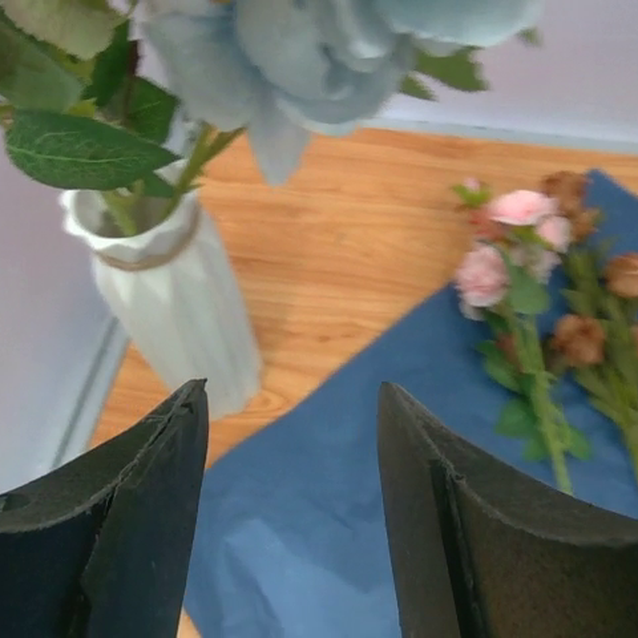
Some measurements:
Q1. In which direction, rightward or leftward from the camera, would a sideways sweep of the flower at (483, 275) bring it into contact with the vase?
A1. leftward

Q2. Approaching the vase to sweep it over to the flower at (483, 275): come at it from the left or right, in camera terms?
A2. left

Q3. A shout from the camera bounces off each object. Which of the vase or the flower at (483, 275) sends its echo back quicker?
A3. the vase

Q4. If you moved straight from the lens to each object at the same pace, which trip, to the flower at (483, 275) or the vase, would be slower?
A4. the flower

